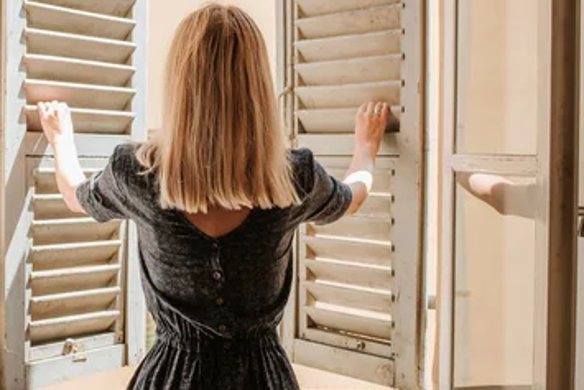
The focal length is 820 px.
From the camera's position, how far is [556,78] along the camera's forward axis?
134 centimetres

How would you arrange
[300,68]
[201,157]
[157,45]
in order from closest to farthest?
[201,157] < [300,68] < [157,45]

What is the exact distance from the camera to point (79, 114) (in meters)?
1.93

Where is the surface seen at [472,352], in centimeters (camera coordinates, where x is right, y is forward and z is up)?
(37, 173, -33)

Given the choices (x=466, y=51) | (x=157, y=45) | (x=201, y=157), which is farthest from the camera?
(x=157, y=45)

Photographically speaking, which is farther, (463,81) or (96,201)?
(463,81)

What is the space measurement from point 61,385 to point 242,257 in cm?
118

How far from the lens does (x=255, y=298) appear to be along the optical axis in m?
1.40

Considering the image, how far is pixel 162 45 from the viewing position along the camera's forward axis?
4.99m

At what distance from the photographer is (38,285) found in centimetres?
193

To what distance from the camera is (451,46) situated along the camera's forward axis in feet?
5.71

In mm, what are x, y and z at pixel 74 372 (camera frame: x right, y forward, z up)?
(-539, 2000, -441)

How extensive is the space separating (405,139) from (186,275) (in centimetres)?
77

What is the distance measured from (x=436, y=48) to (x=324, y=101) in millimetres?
411

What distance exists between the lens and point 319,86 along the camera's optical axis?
2.04 meters

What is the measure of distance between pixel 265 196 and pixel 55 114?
757mm

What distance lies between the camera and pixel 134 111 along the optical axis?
2.03 meters

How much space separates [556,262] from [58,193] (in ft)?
3.79

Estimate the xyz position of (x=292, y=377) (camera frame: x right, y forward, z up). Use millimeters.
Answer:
(-1, 1492, -331)

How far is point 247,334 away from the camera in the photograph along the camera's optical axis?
141cm

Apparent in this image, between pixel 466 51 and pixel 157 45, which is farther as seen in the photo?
pixel 157 45

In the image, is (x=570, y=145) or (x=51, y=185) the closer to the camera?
(x=570, y=145)

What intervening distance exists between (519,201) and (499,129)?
0.58 feet
